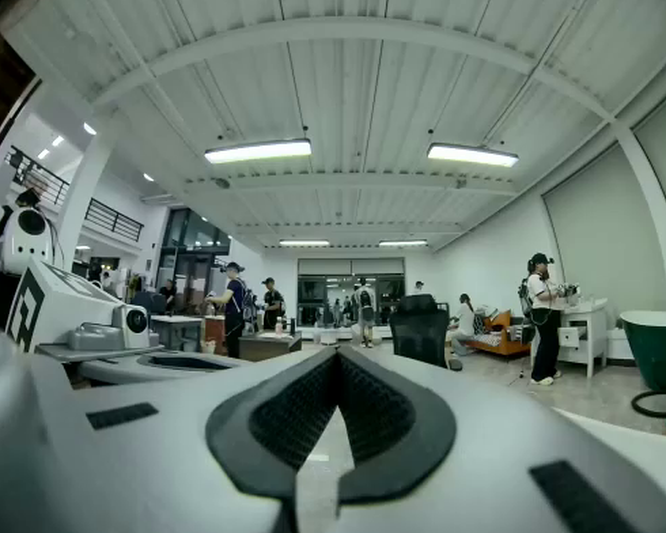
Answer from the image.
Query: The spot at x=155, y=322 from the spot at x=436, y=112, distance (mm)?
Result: 4596 mm
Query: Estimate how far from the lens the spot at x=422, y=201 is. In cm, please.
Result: 354.7 cm
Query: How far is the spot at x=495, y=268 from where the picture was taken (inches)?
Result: 141.0 in
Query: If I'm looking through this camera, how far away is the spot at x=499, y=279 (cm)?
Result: 345.5 cm
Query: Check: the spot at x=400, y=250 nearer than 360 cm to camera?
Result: no
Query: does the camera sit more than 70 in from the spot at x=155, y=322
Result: yes
